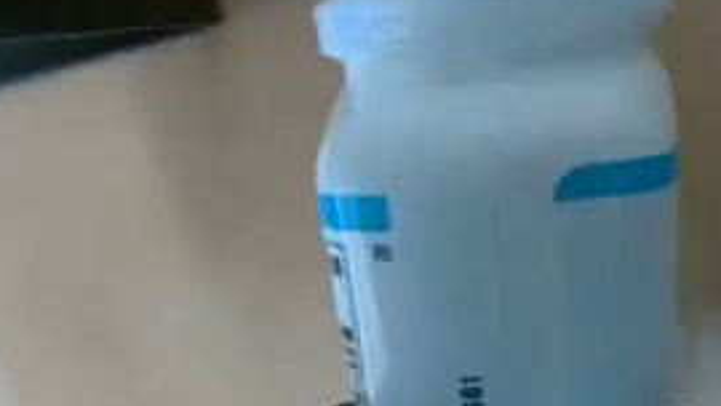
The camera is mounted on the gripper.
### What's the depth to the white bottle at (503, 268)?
81 mm

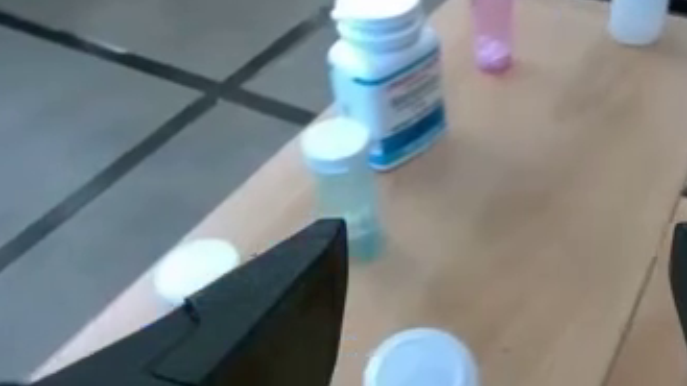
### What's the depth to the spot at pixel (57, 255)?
1793 mm

